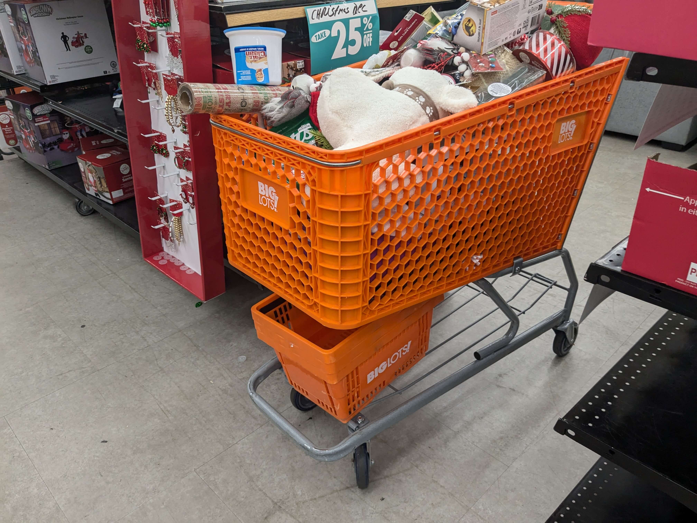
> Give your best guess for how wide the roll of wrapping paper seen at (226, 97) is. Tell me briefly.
I'd put it at 0.06m.
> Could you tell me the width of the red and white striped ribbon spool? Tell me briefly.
0.14m wide.
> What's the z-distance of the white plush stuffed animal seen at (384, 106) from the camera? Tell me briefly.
The white plush stuffed animal seen at (384, 106) sits about 1.62m away.
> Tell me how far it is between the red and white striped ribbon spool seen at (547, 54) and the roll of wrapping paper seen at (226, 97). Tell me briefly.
Somewhere around 0.78m.
